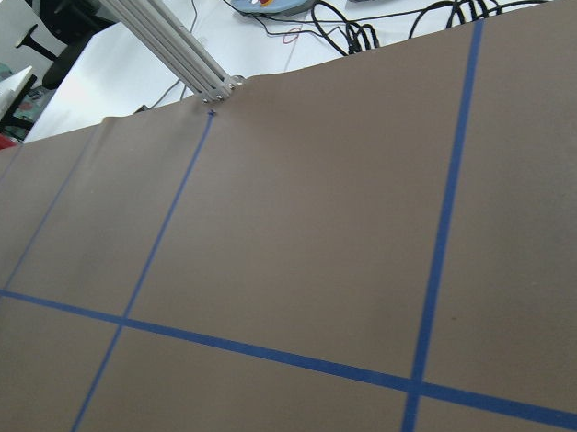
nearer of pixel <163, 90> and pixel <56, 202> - pixel <56, 202>
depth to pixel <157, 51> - 0.621m
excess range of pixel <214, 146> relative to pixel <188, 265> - 0.098m
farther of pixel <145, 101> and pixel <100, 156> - pixel <145, 101>
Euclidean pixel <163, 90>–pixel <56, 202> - 0.412m
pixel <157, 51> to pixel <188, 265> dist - 0.319m
